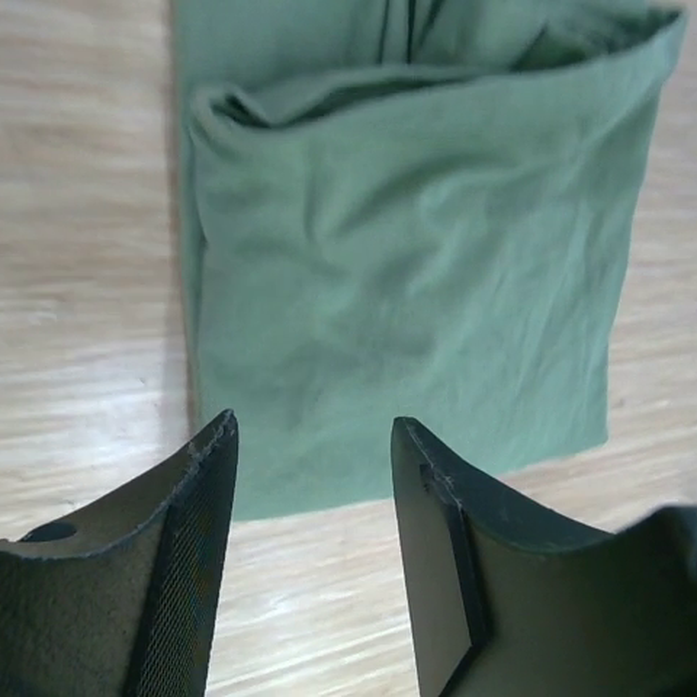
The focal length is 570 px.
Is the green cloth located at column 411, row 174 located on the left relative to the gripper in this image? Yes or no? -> No
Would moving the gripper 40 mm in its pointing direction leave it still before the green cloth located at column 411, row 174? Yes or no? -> Yes
